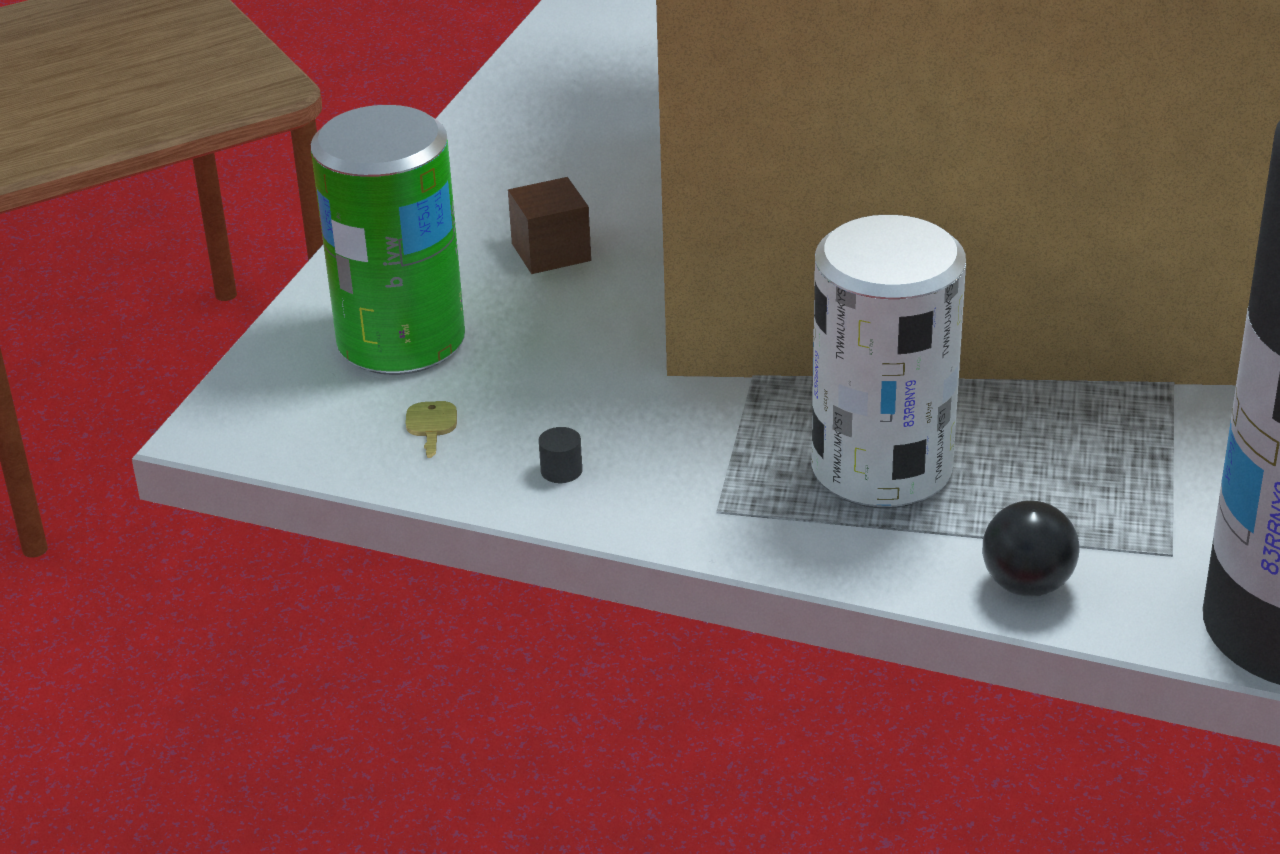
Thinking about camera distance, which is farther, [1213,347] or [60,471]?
[60,471]

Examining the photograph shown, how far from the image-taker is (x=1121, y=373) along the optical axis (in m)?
1.120

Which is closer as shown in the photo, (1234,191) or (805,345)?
(1234,191)

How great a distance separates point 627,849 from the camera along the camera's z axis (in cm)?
216.1

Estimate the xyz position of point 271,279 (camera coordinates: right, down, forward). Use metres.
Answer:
(-0.486, -0.194, 3.000)

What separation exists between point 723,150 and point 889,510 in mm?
184

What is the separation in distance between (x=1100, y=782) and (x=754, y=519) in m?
1.269

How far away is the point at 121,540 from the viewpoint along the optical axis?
2.564 meters

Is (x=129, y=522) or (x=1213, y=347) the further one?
(x=129, y=522)

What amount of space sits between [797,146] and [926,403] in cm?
14.0

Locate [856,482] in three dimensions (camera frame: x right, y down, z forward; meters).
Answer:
(0.099, 0.025, 1.037)

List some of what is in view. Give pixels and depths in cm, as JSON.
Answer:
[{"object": "cap", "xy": [560, 454], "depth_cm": 106.1}, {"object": "key", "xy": [431, 422], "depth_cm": 110.9}]

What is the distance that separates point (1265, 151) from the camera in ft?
3.418

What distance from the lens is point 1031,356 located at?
111.7cm

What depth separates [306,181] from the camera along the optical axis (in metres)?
2.478

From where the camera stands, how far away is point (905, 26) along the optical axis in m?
1.018

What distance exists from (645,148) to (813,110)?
29.3 centimetres

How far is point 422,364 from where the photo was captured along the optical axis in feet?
3.750
